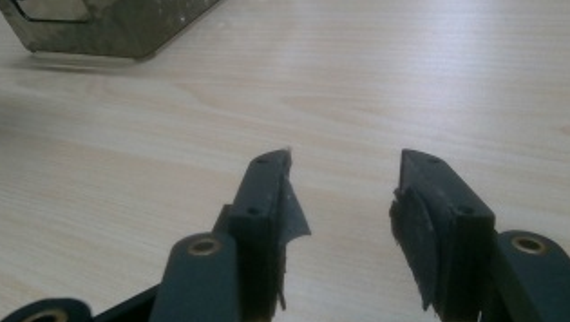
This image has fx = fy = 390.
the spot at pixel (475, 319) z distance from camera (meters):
0.076
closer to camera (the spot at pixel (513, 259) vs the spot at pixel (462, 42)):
spot at pixel (513, 259)
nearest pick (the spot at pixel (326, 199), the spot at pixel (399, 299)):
spot at pixel (399, 299)
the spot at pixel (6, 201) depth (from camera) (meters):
0.218
